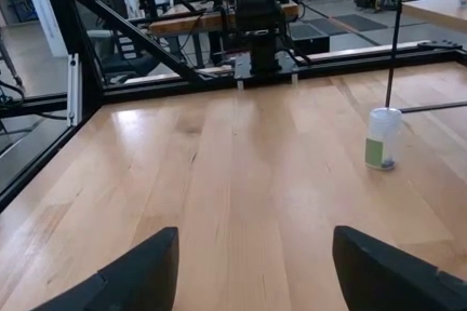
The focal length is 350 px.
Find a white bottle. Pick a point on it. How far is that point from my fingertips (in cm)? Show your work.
Where the fingertips would meet: at (262, 242), depth ≈ 10.9 cm
White bottle: at (386, 117), depth ≈ 36.1 cm
Ahead = object depth - fingertip depth = 36.1 - 10.9 = 25.2 cm
Right of the fingertips ≈ 15.3 cm
Down from the fingertips ≈ -8.6 cm
Straight-line distance = sqrt(ahead^2 + right^2 + down^2) = sqrt(25.2^2 + 15.3^2 + (-8.6)^2) = 30.7 cm
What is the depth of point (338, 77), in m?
0.691
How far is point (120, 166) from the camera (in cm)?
48.2
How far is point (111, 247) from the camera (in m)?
0.335
